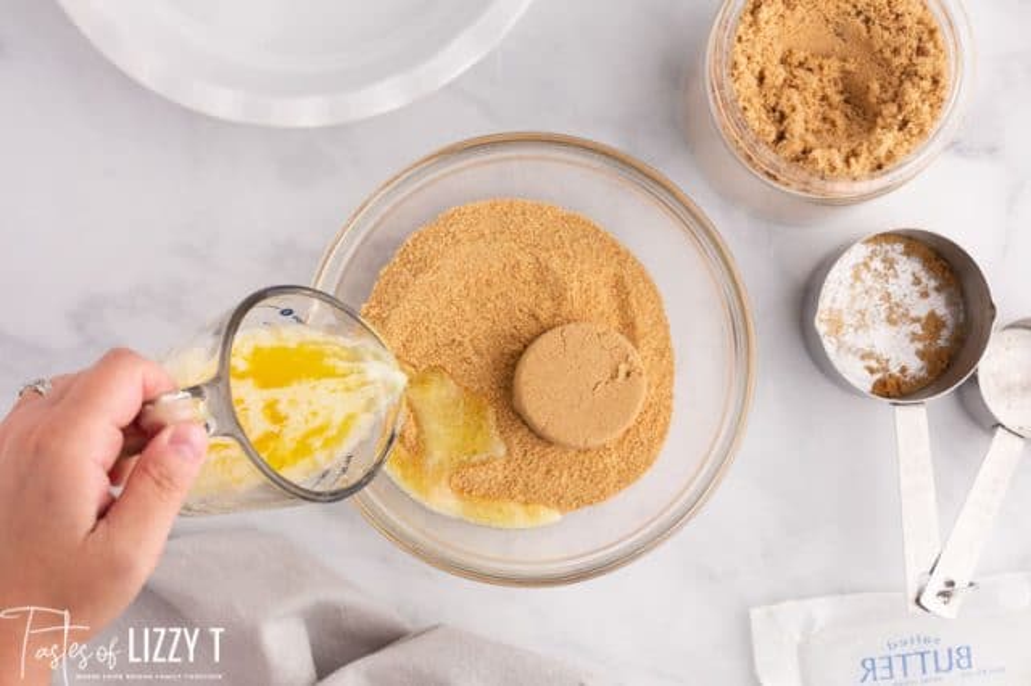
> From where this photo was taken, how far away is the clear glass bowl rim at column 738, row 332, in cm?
Approximately 73 cm.
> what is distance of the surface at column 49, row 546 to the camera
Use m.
Approximately 0.58 m.
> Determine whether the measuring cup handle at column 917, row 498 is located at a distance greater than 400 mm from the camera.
Yes.
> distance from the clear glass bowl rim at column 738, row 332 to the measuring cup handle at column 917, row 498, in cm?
Approximately 11 cm.
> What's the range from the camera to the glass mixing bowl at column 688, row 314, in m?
Approximately 0.73 m.
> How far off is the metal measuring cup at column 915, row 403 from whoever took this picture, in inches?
Approximately 28 in.
